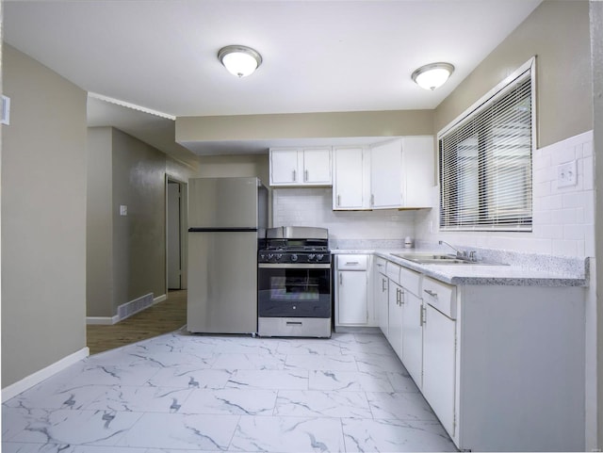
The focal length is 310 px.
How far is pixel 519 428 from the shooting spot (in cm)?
149

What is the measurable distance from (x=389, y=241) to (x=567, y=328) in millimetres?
2332

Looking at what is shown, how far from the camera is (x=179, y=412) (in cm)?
195

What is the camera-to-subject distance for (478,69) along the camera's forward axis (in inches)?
93.0

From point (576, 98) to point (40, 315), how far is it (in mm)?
3604

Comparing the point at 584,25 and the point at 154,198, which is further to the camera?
the point at 154,198

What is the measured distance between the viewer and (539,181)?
175 centimetres

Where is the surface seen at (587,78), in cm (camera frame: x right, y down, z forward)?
(133, -69, 146)

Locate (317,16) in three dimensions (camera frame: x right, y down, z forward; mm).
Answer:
(98, -1244, 1854)

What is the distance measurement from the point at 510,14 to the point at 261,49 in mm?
1537

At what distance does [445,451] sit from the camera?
5.33 ft

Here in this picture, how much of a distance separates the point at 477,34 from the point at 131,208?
4126 mm

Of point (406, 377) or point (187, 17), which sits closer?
point (187, 17)

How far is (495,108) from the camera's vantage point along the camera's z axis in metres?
2.20

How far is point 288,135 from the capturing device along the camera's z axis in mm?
3303

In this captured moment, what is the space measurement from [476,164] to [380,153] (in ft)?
3.79

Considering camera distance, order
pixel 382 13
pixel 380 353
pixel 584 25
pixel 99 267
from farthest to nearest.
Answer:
pixel 99 267
pixel 380 353
pixel 382 13
pixel 584 25

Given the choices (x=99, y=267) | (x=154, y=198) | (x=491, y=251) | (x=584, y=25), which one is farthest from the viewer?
(x=154, y=198)

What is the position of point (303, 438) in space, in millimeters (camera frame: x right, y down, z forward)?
(13, 1163, 1718)

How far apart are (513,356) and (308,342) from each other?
6.34ft

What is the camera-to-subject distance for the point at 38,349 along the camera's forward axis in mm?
2295

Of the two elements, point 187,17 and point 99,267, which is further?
point 99,267

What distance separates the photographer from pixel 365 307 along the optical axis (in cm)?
327
